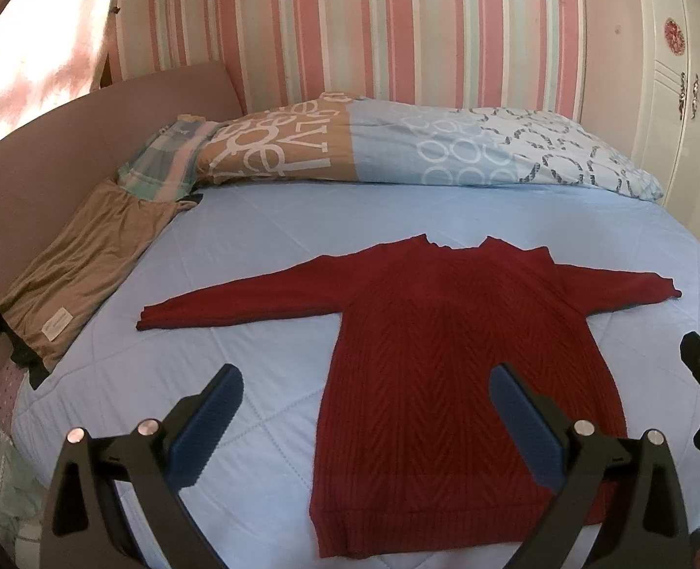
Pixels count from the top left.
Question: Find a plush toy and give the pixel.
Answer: I can't see the plush toy here.

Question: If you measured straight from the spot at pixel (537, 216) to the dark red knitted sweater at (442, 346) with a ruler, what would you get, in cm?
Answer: 52.1 cm

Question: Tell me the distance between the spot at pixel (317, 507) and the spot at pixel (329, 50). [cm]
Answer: 190.8 cm

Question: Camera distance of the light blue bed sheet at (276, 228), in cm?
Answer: 70.0 cm

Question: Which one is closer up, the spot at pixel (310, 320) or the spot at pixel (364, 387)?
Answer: the spot at pixel (364, 387)

